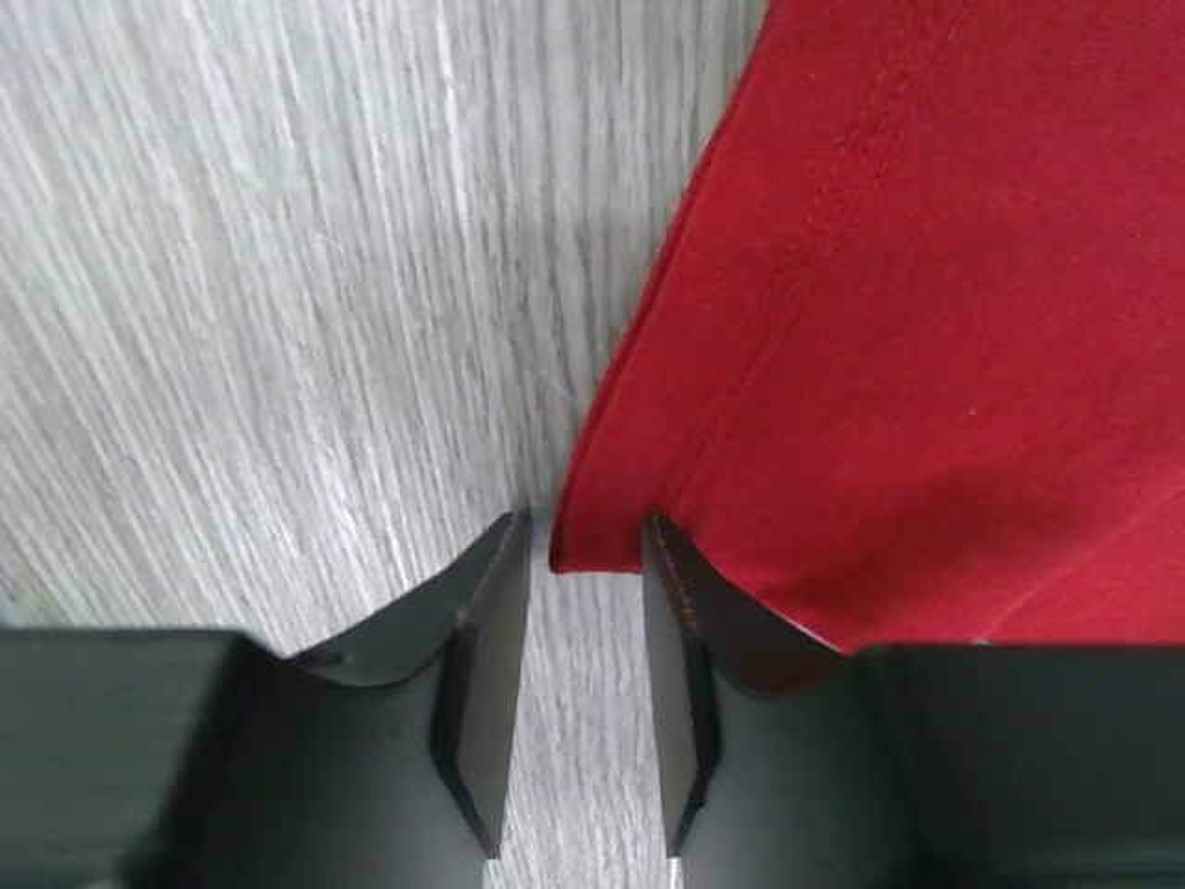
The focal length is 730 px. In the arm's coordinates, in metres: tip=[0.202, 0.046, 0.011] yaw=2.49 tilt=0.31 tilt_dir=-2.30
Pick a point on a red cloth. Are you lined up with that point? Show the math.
Red cloth: at (895, 380)
Going straight down, the gripper lands at: (581, 531)
Gap right in the image ≈ 0.057 m
Gap up in the image ≈ 0.036 m
Image right, in the arm's axes = (cos(yaw), sin(yaw)) = (cos(2.49), sin(2.49)) = (-0.795, 0.606)
Image up, in the arm's axes = (-sin(yaw), cos(yaw)) = (-0.606, -0.795)
Move = gap right · image right + gap up · image up = 0.057 · (-0.795, 0.606) + 0.036 · (-0.606, -0.795) = (-0.067, 0.006) m
Goal = tip + move = (0.202, 0.046) + (-0.067, 0.006) = (0.135, 0.052) m
Length of the move = √((-0.067)² + 0.006²) = 0.067 m
Lined up (within 0.02 m)? 0.067 ≥ 0.02, so no
